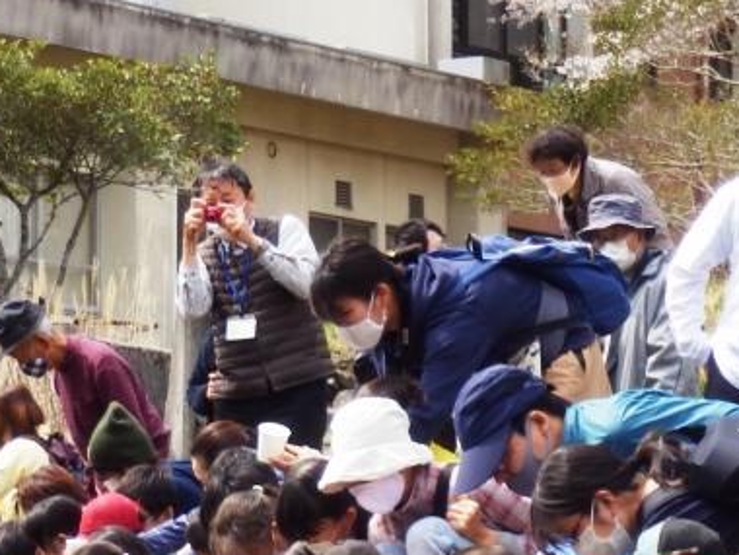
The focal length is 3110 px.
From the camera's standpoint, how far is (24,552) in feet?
36.5

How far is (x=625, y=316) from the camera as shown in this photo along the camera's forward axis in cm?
934

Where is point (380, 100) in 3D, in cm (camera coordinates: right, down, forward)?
(11, -179, 3158)

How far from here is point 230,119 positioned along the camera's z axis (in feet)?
88.2

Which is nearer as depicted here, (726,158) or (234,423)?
(234,423)

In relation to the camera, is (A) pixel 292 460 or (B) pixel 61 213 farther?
(B) pixel 61 213

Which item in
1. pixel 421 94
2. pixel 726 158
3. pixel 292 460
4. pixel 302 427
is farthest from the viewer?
pixel 421 94

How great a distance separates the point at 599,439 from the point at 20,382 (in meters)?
11.0

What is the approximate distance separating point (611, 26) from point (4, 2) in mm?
5624

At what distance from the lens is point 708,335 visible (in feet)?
30.7

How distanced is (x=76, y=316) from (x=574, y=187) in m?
12.2

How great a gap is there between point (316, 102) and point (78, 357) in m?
19.2

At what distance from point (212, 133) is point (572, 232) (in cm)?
1625

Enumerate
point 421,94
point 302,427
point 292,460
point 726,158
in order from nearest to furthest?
point 292,460
point 302,427
point 726,158
point 421,94

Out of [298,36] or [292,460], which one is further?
[298,36]

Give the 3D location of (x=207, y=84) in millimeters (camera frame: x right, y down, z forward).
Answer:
(-1371, -1625, 26433)

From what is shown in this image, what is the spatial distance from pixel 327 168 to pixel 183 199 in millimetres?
4572

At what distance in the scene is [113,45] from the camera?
28632 millimetres

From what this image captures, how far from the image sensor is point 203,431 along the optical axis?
1114 centimetres

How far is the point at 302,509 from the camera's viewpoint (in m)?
8.88

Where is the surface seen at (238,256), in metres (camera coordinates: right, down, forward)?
(-0.48, -0.08, 11.45)

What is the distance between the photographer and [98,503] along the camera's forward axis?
36.5ft

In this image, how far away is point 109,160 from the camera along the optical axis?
1002 inches
